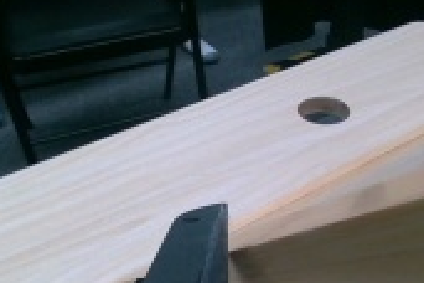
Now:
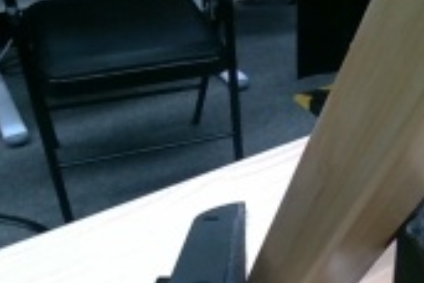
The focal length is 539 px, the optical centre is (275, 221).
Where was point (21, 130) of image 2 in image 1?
out of view
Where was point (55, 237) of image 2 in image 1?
[9, 180]
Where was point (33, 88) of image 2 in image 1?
[1, 70]
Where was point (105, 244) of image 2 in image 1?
[55, 184]
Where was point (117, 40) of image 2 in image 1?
[79, 16]
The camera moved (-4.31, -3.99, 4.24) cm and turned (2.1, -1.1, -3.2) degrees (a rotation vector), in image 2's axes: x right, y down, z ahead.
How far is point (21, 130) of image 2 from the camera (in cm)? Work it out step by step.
Same point in image 1: out of view, so can't triangulate
Depth: about 156.2 cm
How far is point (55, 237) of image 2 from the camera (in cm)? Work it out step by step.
Same point in image 1: (9, 180)
Lens distortion: small
Corrected for the turn = (9, 180) rotated by (-2.1, 1.1, 3.2) degrees = (25, 186)
Disparity in y = 186 - 237 = -51 px
Pixels from centre = 186 - 221 = -35 px
Depth = (focal length * move down - pixels from centre * move ahead) / disparity = (539 * (-3.99) - (-35) * 4.24) / (-51) = (-2150.61 - (-148.4)) / (-51) = -2002.21 / (-51) = 39.3 cm
